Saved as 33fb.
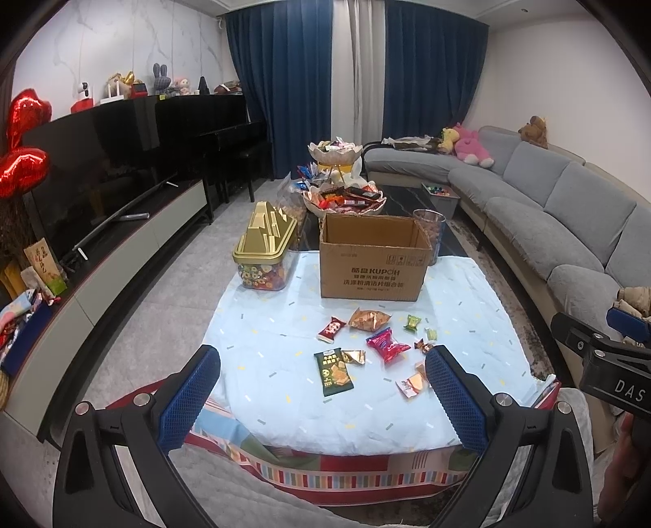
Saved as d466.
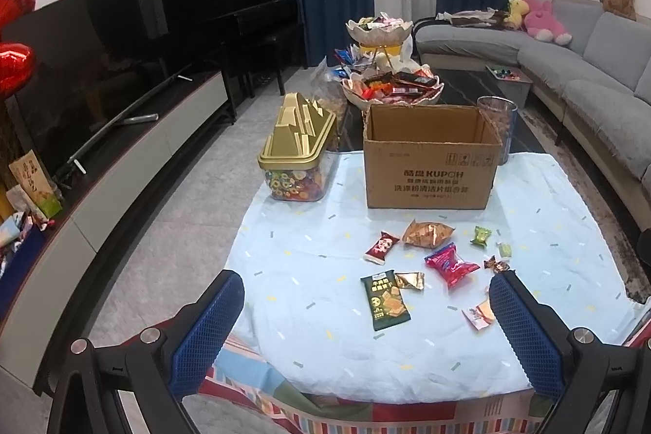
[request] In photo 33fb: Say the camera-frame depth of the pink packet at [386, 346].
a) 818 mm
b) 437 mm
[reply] b)
